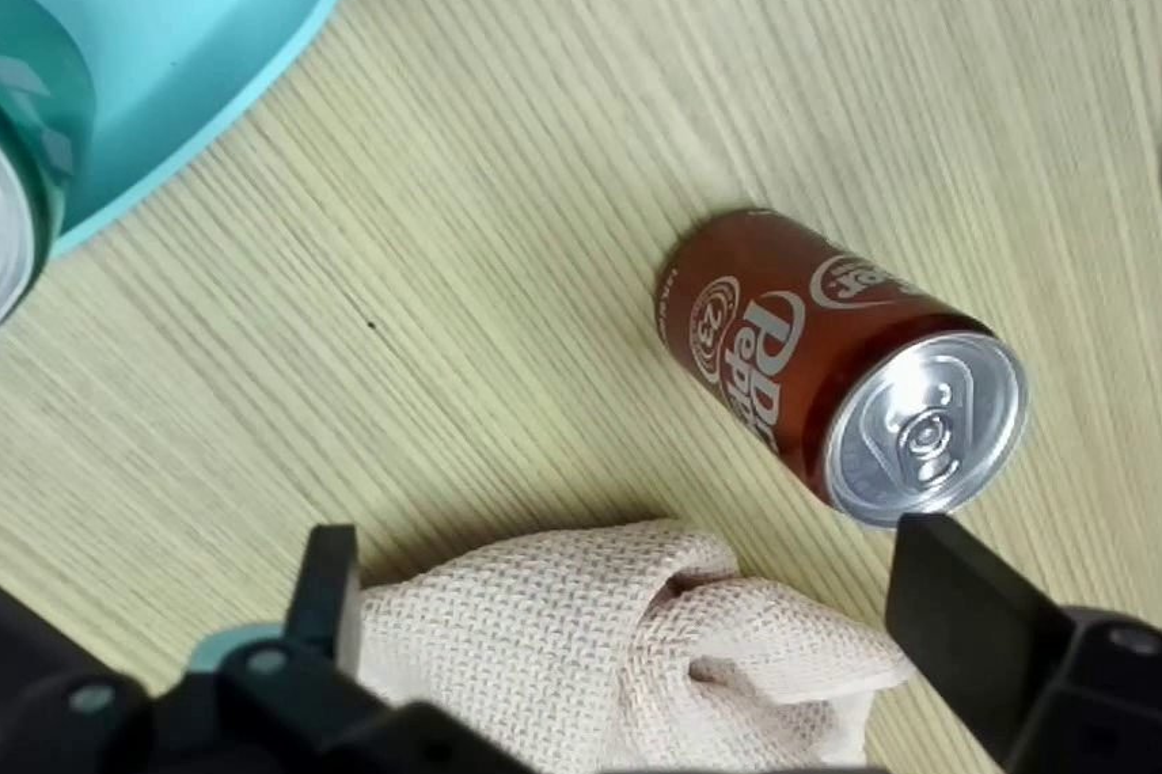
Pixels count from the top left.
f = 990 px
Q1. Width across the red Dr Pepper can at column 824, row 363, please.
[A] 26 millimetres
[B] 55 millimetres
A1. [B] 55 millimetres

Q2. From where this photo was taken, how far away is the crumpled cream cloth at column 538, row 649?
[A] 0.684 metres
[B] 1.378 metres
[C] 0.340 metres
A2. [C] 0.340 metres

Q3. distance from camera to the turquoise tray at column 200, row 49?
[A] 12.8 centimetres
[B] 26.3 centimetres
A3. [B] 26.3 centimetres

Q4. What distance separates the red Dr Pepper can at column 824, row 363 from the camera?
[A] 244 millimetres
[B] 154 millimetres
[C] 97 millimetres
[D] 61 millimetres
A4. [A] 244 millimetres

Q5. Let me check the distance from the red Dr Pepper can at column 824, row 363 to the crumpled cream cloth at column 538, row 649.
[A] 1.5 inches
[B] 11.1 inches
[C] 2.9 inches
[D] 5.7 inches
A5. [D] 5.7 inches

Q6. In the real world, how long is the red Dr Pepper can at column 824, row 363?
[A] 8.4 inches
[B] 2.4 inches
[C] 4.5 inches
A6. [C] 4.5 inches

